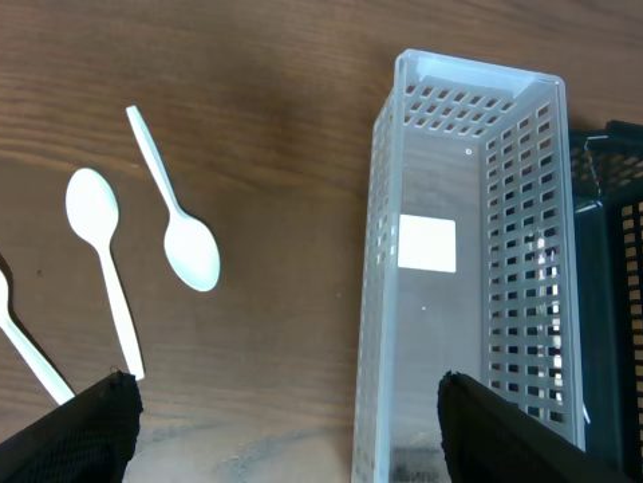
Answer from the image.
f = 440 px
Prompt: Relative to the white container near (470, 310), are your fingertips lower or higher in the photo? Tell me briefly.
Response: In the photo, the fingertips appear lower than the white container near (470, 310).

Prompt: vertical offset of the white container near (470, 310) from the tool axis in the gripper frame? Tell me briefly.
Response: Go 5.5 inches down.

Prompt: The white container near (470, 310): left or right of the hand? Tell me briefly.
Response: It's right for the white container.

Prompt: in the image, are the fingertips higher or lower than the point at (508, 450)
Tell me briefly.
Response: In the image, the fingertips appear higher than the point at (508, 450).

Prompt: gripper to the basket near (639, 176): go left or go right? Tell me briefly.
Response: The answer is right.

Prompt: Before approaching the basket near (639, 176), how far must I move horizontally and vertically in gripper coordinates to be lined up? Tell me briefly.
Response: Move the gripper 11.3 inches right and 1.3 inches down.

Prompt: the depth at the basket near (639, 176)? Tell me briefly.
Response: Close to 13.7 inches.

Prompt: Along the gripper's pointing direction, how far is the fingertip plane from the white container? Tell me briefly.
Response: The white container is 9.1 inches ahead.

